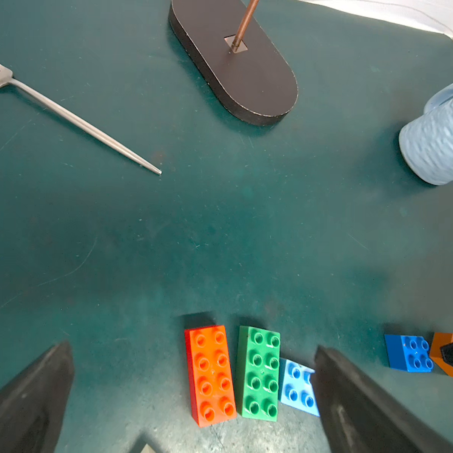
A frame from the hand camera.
Of the two sideways gaps around the blue square brick at (407,348), is the gap to the left border the larger one?
[A] no [B] yes
Answer: [B] yes
A mislabeled point sits on the green brick at (258,343) although it was supposed to mark the blue square brick at (407,348). Is the mistake an offset to the left or right?
[A] left [B] right
Answer: [A] left
